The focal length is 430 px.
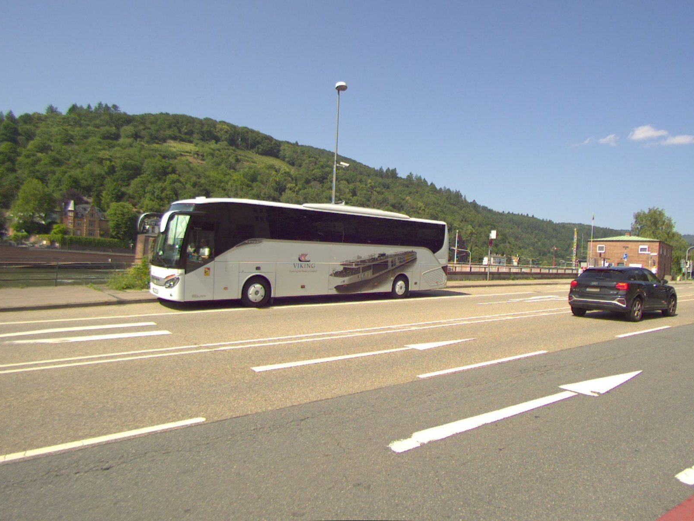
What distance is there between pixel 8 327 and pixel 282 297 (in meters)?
8.62

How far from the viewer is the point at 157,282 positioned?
43.6 feet

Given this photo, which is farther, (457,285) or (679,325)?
(457,285)

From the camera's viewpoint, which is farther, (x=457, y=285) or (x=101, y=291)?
(x=457, y=285)

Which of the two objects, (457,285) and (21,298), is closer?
(21,298)

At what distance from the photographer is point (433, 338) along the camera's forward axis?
817 centimetres

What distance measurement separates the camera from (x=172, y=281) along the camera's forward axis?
502 inches

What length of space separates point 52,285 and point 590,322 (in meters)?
17.0

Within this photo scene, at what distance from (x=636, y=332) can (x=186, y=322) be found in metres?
10.1

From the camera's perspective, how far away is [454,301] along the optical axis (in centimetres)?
1642

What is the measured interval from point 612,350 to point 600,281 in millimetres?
5503

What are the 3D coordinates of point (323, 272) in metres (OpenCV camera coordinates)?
(-0.88, 0.41, 16.19)

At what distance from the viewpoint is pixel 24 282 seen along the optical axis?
15737 mm

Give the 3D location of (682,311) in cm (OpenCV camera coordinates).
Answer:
(1078, 158, 1333)

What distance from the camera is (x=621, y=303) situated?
11.5 meters

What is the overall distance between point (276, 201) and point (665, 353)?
11621 mm

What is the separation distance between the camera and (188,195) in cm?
1331

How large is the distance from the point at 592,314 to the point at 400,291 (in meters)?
8.30

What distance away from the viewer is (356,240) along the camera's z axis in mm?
16984

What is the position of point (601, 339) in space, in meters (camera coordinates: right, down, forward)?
(5.00, 1.49, 8.18)

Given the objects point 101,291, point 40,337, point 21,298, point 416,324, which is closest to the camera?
point 40,337

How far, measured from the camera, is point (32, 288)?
14223 millimetres

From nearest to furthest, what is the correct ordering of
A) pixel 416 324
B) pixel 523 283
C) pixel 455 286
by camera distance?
pixel 416 324 → pixel 455 286 → pixel 523 283
